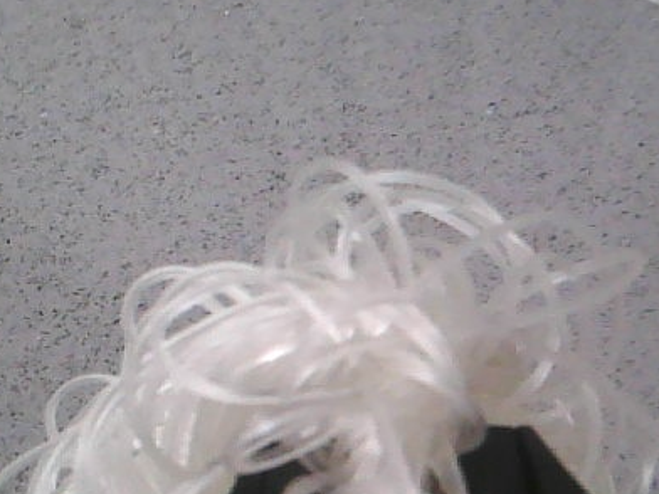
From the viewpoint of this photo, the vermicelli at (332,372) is 12 cm away.
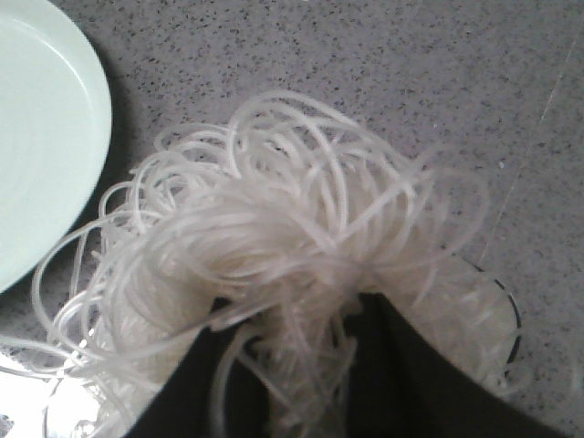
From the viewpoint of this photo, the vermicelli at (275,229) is 13 cm away.
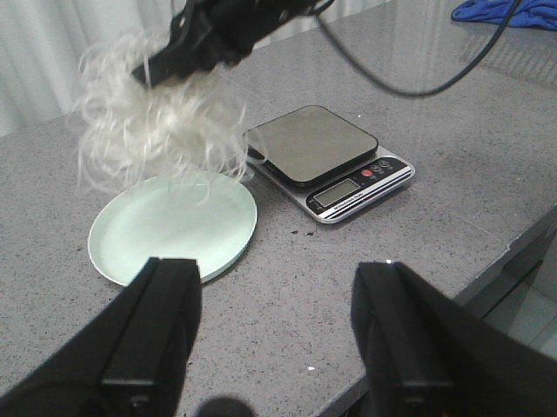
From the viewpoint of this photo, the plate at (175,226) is 49 cm away.
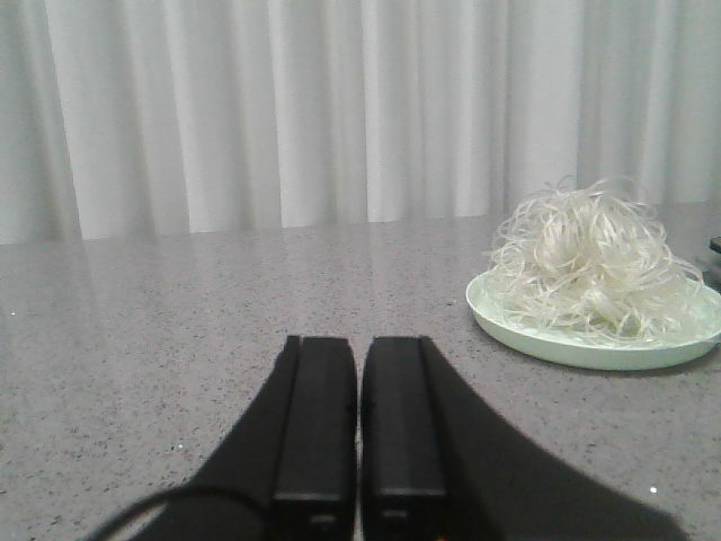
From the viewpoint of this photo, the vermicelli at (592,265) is 38 cm away.
